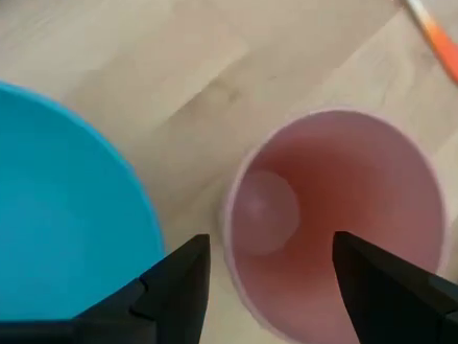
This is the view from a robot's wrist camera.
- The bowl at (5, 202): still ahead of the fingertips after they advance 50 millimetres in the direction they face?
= yes
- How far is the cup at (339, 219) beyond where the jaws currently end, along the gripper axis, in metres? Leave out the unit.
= 0.064
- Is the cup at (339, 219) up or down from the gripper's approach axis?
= down
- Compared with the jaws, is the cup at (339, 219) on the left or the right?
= right
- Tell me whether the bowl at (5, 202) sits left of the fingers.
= yes
